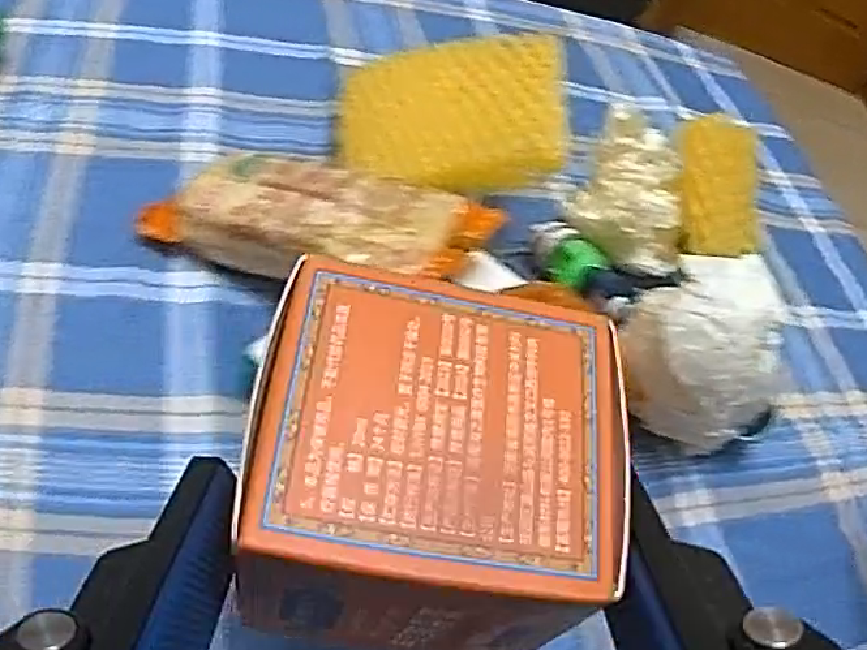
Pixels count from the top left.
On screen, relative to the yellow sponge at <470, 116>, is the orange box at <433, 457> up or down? Down
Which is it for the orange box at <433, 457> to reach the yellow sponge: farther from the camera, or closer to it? Farther
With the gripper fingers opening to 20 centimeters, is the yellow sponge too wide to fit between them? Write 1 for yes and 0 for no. 0
